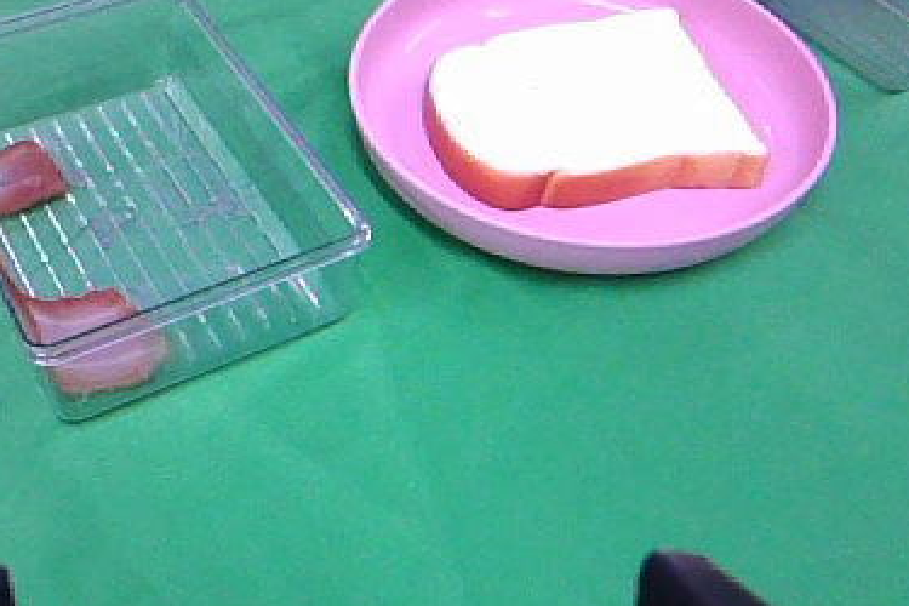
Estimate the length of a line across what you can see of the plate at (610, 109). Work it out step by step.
Physical size ≈ 20.7 cm
Endpoints: (352, 109), (835, 109)
Size in pixels = 835 - 352 = 483 px
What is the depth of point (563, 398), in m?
0.452
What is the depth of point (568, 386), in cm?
45.6
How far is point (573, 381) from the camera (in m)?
0.458
